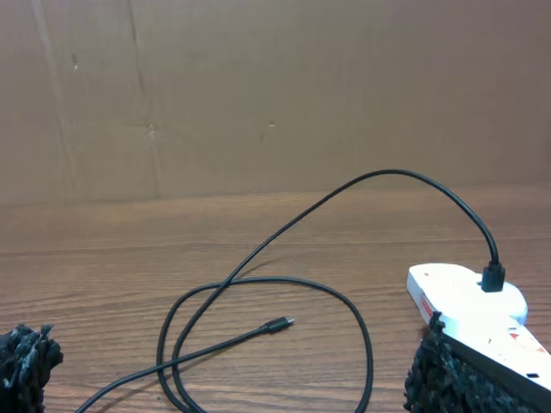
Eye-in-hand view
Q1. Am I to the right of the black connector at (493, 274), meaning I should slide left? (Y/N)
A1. N

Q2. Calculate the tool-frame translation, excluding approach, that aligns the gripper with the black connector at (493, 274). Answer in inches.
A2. right: 7.6 inches / down: 3.6 inches

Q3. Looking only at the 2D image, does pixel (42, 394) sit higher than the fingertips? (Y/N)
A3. N

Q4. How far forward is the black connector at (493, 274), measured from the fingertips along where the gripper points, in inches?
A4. 6.5 inches

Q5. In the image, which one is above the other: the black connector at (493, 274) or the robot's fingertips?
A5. the black connector at (493, 274)

